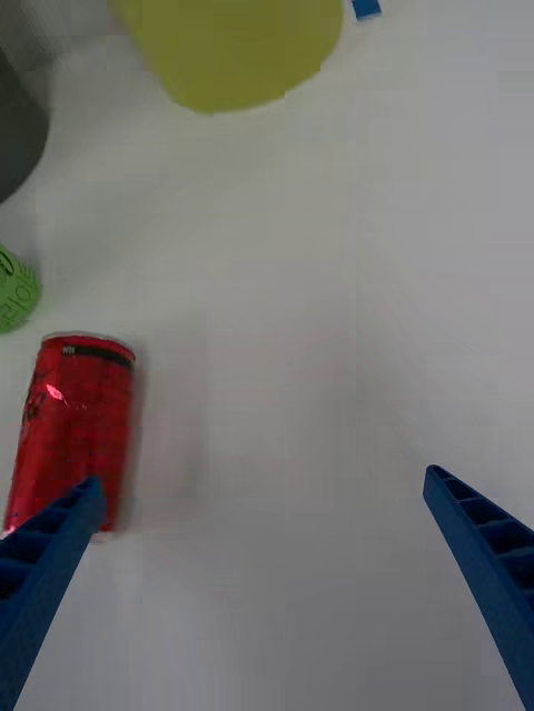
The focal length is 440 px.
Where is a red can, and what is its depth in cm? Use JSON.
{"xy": [77, 411], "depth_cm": 21.4}
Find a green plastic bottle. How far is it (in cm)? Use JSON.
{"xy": [19, 292], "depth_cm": 29.6}
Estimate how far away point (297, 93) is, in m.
0.326
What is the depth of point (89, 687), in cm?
21.0
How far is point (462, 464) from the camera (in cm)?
20.4
